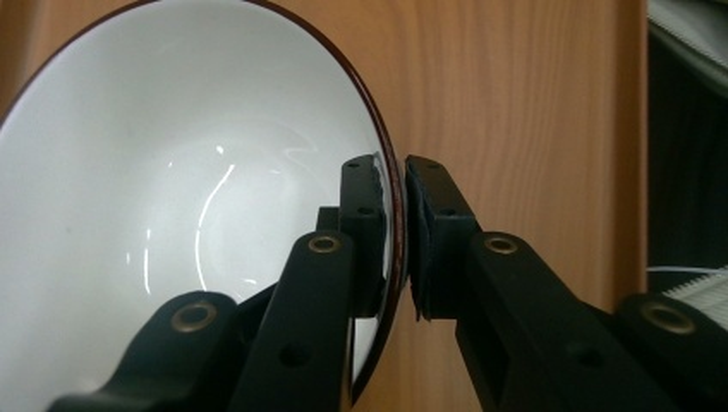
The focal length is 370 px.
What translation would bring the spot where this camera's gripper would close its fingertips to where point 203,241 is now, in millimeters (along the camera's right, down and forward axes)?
(-65, 18, 32)

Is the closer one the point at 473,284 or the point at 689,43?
the point at 473,284

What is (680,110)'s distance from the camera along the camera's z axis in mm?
163

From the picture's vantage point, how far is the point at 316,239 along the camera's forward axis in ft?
0.25

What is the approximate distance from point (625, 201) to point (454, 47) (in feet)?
0.32

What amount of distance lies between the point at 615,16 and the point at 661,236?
99 millimetres

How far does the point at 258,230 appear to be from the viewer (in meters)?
0.14

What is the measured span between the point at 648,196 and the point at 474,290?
0.441 ft

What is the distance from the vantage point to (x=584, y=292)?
152 mm

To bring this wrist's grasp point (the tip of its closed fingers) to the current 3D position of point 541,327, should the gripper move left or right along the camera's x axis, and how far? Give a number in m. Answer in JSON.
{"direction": "right", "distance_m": 0.022}

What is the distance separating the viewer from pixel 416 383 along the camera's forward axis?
0.14m

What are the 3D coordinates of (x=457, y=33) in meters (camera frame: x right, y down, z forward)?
(0.041, -0.076, 0.164)

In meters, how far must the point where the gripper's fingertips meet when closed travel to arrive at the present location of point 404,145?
0.06

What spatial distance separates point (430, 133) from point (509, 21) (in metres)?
0.06

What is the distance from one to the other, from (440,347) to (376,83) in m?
0.11

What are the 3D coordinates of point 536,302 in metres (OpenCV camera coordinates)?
(0.028, 0.016, 0.060)

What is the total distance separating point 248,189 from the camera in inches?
5.45

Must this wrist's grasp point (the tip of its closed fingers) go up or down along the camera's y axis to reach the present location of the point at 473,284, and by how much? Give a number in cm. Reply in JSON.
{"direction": "down", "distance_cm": 2.0}

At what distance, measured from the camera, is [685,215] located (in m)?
0.16

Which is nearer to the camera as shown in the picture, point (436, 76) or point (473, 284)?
point (473, 284)

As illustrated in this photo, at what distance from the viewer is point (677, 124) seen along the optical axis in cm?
16.3

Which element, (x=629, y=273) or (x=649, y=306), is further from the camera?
(x=629, y=273)

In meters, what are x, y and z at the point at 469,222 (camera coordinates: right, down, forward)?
(0.023, 0.003, 0.080)

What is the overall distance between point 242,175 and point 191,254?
3.6 centimetres

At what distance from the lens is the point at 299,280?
6.7 cm
